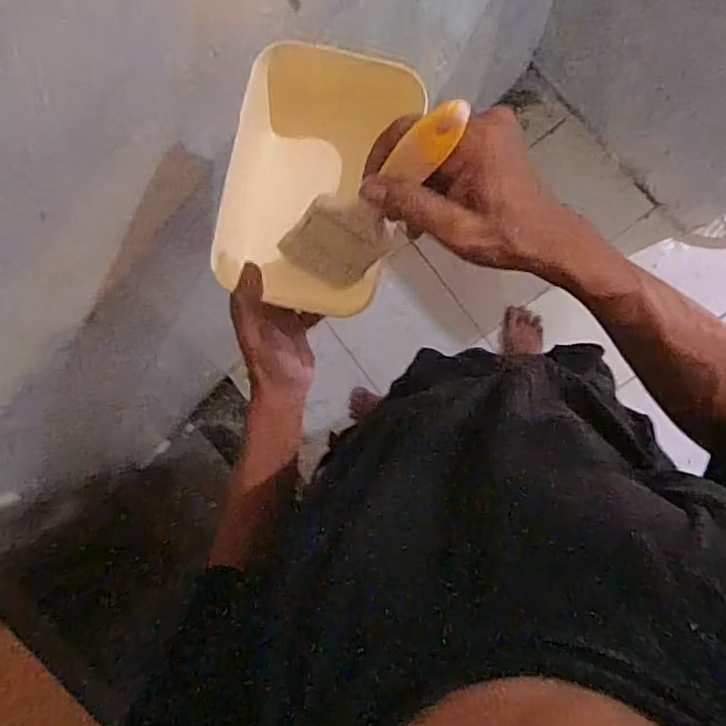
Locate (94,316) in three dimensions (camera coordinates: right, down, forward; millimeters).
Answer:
(-306, -53, 652)

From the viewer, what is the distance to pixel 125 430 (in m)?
0.718

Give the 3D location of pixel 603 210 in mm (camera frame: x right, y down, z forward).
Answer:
(564, -358, 1341)

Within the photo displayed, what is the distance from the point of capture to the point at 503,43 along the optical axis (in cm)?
101.6

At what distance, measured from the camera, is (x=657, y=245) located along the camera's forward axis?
4.249ft

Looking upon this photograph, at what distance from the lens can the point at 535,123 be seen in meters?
1.323

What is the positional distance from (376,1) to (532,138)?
85.1 centimetres

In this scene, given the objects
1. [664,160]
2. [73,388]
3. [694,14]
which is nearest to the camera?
[73,388]

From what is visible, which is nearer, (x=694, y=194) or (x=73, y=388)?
(x=73, y=388)

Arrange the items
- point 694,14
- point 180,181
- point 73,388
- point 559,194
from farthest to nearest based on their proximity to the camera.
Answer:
point 559,194
point 694,14
point 73,388
point 180,181

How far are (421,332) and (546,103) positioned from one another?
59.0 cm

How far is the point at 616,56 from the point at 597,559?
0.942m

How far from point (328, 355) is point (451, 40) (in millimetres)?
771

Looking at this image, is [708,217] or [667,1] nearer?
[667,1]

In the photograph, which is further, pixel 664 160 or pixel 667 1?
pixel 664 160

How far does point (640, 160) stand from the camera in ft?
4.065

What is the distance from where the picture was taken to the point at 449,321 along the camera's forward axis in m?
1.395

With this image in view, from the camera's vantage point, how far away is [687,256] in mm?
1281

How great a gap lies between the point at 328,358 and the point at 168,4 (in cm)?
105.0

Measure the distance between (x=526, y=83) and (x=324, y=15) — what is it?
88.6 cm

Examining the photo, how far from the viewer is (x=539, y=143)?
134.7cm

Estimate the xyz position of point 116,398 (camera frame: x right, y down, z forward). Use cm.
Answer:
(-30.2, 4.4, 70.2)

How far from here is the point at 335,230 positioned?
1.313ft
